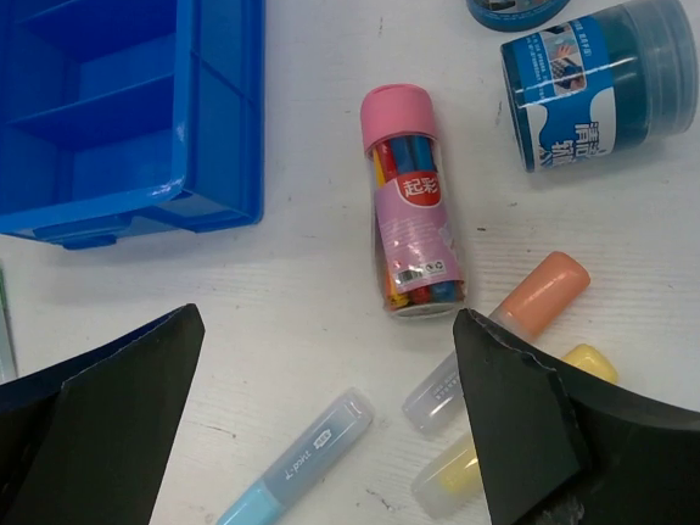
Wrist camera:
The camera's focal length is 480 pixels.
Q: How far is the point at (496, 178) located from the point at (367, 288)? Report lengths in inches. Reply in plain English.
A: 3.8 inches or so.
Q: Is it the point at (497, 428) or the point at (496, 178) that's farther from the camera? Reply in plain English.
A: The point at (496, 178), it's more distant.
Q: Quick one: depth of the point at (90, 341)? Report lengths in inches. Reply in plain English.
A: 14.4 inches or so.
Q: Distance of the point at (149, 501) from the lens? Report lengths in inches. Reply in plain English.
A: Estimated at 4.4 inches.
